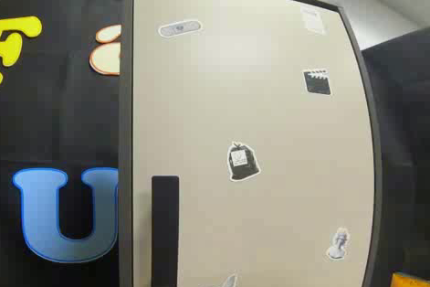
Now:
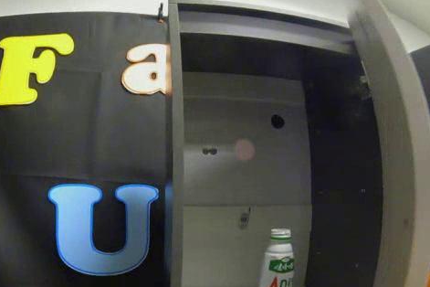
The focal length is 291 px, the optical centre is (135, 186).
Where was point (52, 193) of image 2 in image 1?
[17, 178]
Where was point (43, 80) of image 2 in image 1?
[9, 63]
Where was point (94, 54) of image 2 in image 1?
[62, 36]
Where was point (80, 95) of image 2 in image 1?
[47, 77]
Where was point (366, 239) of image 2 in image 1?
hidden
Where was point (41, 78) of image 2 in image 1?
[7, 61]
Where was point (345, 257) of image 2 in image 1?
hidden
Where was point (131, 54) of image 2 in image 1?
[100, 35]
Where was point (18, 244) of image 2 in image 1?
out of view
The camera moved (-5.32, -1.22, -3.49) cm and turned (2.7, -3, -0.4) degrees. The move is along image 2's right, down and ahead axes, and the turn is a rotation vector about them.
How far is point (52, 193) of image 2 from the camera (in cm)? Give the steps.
Match in image 1: (17, 178)
Lens distortion: too large to triangulate
Depth by eye ≈ 83.7 cm
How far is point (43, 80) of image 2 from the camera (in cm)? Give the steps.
Match in image 1: (9, 63)
Lens distortion: too large to triangulate
Depth by eye ≈ 87.0 cm
